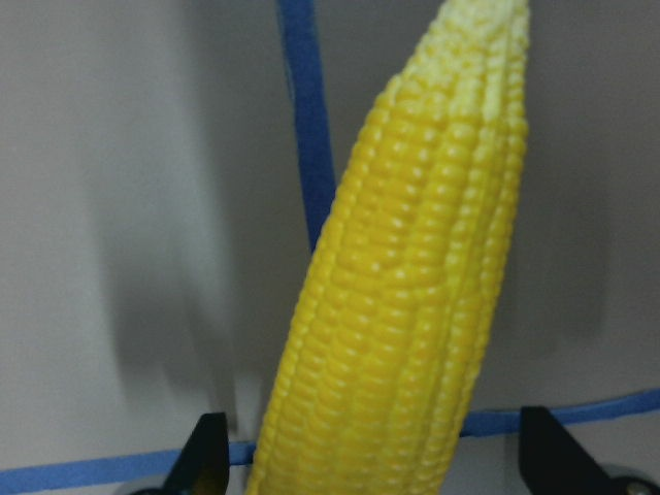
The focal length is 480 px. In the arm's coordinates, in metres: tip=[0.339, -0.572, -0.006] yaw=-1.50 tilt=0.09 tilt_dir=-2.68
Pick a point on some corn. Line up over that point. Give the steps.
Corn: at (390, 325)
Where the gripper would land: (369, 420)
Error right in the picture ≈ 0.000 m
Error up in the picture ≈ 0.049 m
Picture right, in the arm's axes = (cos(yaw), sin(yaw)) = (cos(-1.50), sin(-1.50)) = (0.071, -0.997)
Picture up, in the arm's axes = (-sin(yaw), cos(yaw)) = (0.997, 0.071)
Move = error right × picture right + error up × picture up = 0.000 × (0.071, -0.997) + 0.049 × (0.997, 0.071) = (0.049, 0.003) m
Target = tip + move = (0.339, -0.572) + (0.049, 0.003) = (0.388, -0.569) m
Distance to move = √(0.049² + 0.003²) = 0.049 m
Lined up to begin with (within 0.02 m)? 0.049 ≥ 0.02, so no
